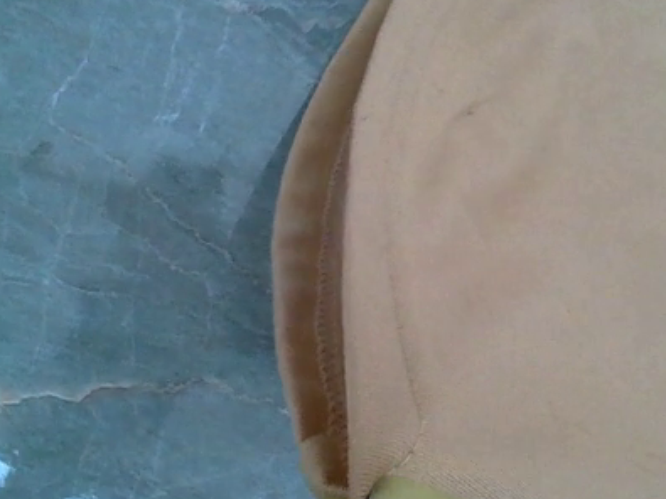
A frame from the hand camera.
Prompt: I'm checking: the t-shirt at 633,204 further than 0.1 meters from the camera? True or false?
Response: true

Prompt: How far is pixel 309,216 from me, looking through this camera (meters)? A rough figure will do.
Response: Relative to the camera, pixel 309,216 sits at a depth of 0.20 meters.

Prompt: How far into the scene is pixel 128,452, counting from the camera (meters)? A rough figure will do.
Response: The image puts pixel 128,452 at a depth of 0.19 meters.

